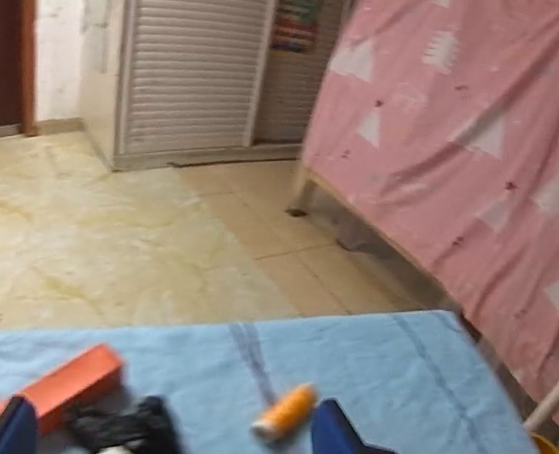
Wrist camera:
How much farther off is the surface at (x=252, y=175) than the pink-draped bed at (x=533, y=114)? 1.13 m.
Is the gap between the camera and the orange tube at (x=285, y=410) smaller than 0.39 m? Yes.
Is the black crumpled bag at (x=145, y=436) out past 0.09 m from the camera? Yes.
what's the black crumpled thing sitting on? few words the light blue cloth
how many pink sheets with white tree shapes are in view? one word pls One
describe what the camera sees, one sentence A light blue cloth surface with a red-orange box, a black crumpled item and an orange cylinder on it, with a tiled floor, white slatted doors and a pink tree-print sheet behind.
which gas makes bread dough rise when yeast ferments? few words carbon dioxide
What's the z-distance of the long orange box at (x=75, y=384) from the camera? 0.24 m.
